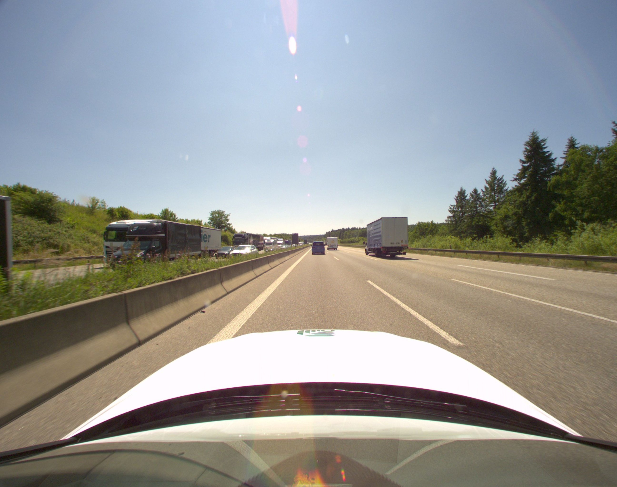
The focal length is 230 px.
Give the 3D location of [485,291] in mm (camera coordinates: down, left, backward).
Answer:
(1491, -5255, -7006)

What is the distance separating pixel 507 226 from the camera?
58040 millimetres

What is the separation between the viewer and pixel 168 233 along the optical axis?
16.5 meters

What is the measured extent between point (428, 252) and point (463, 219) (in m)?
62.1

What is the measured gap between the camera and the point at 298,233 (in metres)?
44.9

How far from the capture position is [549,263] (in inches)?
562

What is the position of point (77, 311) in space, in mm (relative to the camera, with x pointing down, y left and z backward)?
(824, 2854, -2796)

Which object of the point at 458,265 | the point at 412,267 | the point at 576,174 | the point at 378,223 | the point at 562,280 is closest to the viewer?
the point at 562,280

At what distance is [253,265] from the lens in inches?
424

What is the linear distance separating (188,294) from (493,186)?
88.0 meters

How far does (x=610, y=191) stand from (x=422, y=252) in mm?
35255

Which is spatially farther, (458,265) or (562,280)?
(458,265)

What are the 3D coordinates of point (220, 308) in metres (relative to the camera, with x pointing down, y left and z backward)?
(1.58, 2.21, -5.56)

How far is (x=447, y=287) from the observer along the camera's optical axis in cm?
772

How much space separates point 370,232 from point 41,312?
26215 millimetres

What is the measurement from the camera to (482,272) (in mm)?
11679

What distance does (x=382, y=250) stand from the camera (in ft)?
79.1

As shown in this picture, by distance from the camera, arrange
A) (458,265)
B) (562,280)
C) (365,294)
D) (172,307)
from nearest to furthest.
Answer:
(172,307)
(365,294)
(562,280)
(458,265)

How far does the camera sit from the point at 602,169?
38249 millimetres

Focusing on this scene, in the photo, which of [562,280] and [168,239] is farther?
[168,239]

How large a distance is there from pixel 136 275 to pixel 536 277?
45.5ft

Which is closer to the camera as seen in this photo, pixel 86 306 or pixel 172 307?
pixel 86 306

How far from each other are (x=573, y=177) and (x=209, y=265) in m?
66.0
